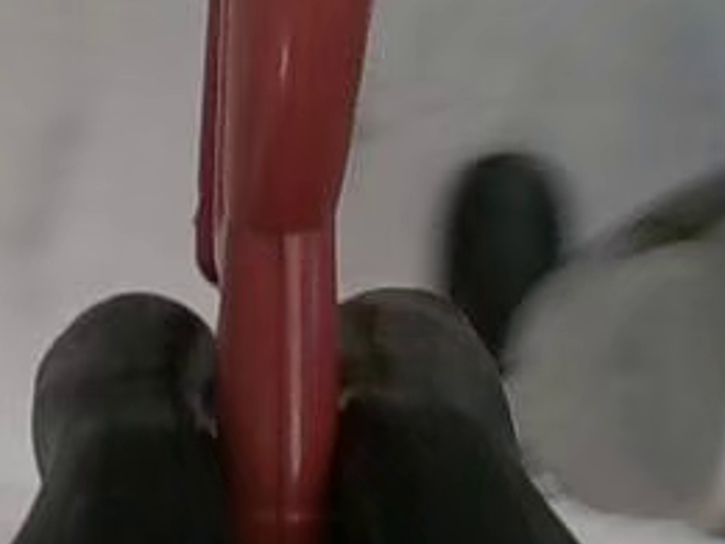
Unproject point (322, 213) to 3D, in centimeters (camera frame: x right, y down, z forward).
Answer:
(-0.3, -0.4, 7.2)

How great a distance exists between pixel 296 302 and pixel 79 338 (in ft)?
0.07

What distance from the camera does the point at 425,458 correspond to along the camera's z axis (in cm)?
6.9

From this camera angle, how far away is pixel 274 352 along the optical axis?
0.237 feet

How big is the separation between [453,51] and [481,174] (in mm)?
65

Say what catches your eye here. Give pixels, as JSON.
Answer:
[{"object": "red hanger", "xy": [296, 54]}]

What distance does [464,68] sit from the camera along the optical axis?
1.991ft

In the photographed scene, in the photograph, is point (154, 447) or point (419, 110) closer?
point (154, 447)

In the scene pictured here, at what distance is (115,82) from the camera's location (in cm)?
59.5

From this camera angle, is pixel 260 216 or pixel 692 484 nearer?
pixel 260 216

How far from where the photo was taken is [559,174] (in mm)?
614

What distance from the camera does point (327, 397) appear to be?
0.241ft

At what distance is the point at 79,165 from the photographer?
60.0 cm

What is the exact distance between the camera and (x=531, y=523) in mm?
67

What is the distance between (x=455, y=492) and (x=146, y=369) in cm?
2.3

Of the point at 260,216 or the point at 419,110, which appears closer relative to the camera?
the point at 260,216

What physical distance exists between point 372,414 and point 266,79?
22mm

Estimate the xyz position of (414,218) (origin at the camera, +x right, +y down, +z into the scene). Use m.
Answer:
(0.026, -0.027, 0.612)
